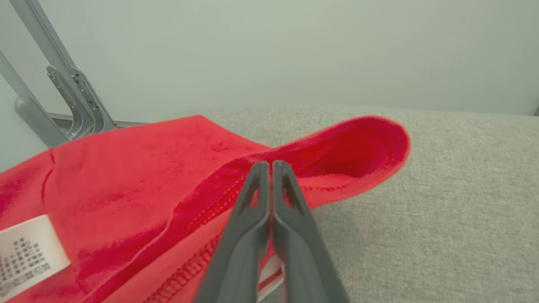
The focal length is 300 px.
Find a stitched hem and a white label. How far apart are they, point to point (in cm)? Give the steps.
Stitched hem: at (189, 222), depth ≈ 14.7 cm
White label: at (24, 259), depth ≈ 13.3 cm
Difference across the image ≈ 7.5 cm
Depth difference = 14.7 − 13.3 = 1.4 cm
Distance = √(difference across the image² + depth difference²) = √(7.5² + 1.4²) = 7.6 cm
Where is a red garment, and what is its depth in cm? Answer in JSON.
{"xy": [116, 188], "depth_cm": 16.0}
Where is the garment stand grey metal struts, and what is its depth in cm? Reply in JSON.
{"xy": [56, 80], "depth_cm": 69.1}
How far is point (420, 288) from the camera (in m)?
0.149
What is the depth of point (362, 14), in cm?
46.5
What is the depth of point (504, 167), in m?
0.197
